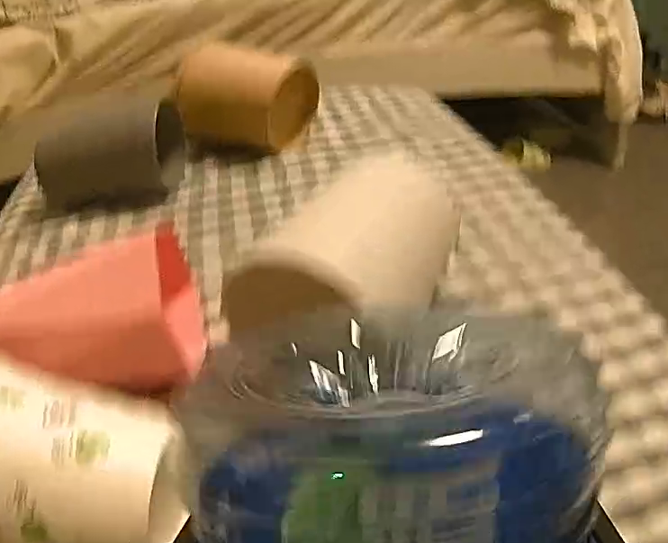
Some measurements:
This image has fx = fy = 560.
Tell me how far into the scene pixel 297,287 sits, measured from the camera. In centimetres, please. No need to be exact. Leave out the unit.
18

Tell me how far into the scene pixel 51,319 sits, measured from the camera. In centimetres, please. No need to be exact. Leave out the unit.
20

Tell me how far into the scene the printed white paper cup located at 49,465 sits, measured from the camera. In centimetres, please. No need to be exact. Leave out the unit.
13

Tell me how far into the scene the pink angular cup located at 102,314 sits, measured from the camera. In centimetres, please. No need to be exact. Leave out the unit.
20

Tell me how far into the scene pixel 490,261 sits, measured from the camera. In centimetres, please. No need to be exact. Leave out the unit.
28

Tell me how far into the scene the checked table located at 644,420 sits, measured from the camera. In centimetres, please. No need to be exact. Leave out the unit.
19

